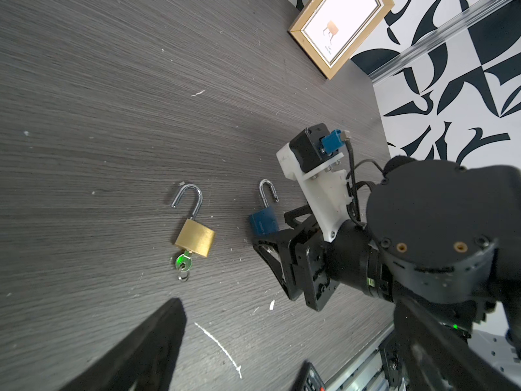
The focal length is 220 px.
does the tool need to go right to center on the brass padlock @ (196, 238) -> No.
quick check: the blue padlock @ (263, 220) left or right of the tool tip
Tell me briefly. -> left
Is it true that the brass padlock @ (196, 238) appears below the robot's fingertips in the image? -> No.
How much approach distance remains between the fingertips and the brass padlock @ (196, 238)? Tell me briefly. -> 11.9 cm in the pointing direction.
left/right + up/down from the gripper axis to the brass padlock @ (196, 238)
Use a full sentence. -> It's 9.2 cm to the left and 5.7 cm down in the gripper's frame.
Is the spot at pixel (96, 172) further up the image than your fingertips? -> Yes.
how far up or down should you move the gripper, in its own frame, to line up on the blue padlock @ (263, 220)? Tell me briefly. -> You'd move 7.6 cm down.
